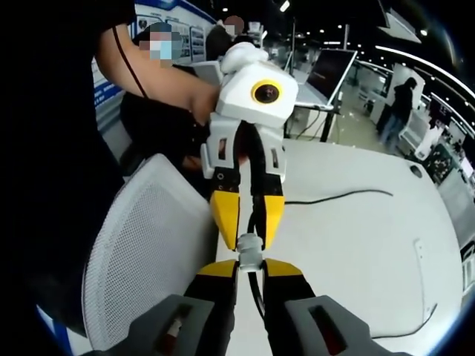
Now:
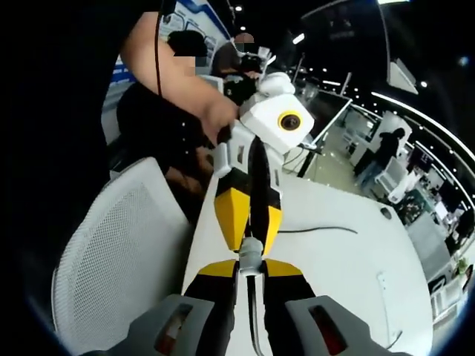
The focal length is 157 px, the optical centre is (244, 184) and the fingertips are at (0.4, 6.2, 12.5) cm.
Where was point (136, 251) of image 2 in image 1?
[163, 247]
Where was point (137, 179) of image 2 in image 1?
[149, 178]
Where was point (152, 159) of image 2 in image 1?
[160, 156]
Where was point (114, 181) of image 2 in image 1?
[126, 186]
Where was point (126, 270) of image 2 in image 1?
[155, 268]
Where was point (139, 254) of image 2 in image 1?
[166, 249]
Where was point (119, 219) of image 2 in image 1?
[139, 220]
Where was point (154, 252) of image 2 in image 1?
[181, 245]
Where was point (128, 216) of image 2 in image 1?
[148, 215]
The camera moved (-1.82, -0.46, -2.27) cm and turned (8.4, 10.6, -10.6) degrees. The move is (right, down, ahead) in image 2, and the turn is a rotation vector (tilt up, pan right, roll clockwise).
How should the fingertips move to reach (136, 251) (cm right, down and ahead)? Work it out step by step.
In image 1: (163, 247)
Lens distortion: too large to triangulate
Depth ≈ 21.4 cm
Right of the camera ≈ -19.4 cm
Down from the camera ≈ 12.1 cm
Offset = (right, down, depth) − fingertips = (-19.4, 12.1, 21.4) − (0.4, 6.2, 12.5) = (-19.8, 5.9, 8.9) cm
If I closed now, would that point be between the fingertips? no
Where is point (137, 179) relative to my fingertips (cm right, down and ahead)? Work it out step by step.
In image 1: (149, 178)
Lens distortion: too large to triangulate
Depth ≈ 22.8 cm
Right of the camera ≈ -18.7 cm
Down from the camera ≈ -0.9 cm
Offset = (right, down, depth) − fingertips = (-18.7, -0.9, 22.8) − (0.4, 6.2, 12.5) = (-19.1, -7.1, 10.3) cm
If I closed now, would that point be between the fingertips? no
